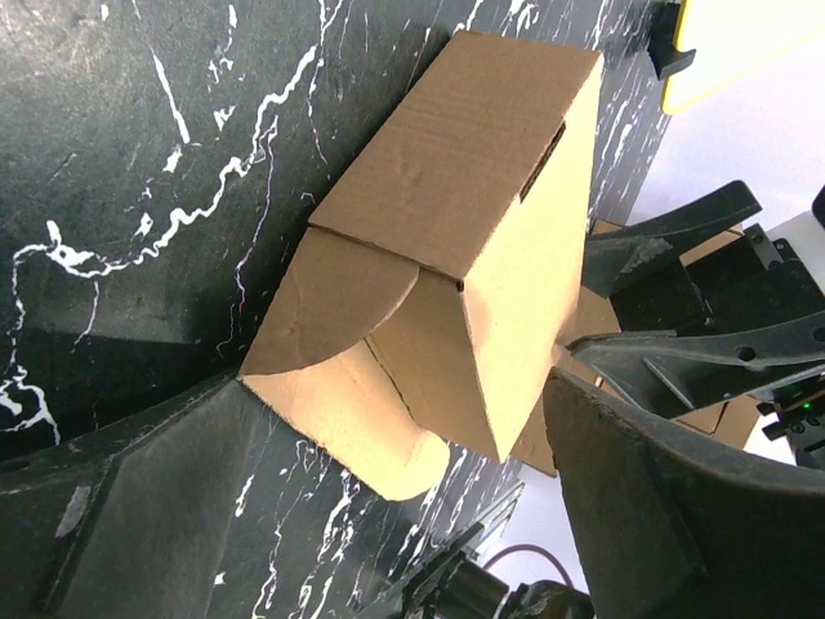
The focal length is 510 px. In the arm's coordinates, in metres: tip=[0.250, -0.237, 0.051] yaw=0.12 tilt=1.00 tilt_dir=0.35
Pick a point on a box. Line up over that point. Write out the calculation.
Box: pixel (417, 329)
Spot straight below the gripper: (302, 330)
Error right in the picture ≈ 0.015 m
Error up in the picture ≈ 0.006 m
Picture right, in the arm's axes = (cos(yaw), sin(yaw)) = (cos(0.12), sin(0.12)) = (0.993, 0.120)
Picture up, in the arm's axes = (-sin(yaw), cos(yaw)) = (-0.120, 0.993)
Move = error right × picture right + error up × picture up = 0.015 × (0.993, 0.120) + 0.006 × (-0.120, 0.993) = (0.014, 0.008) m
Goal = tip + move = (0.250, -0.237) + (0.014, 0.008) = (0.264, -0.229) m
Length of the move = √(0.014² + 0.008²) = 0.016 m
Lined up before the move (within 0.02 m)? 0.016 < 0.02, so yes
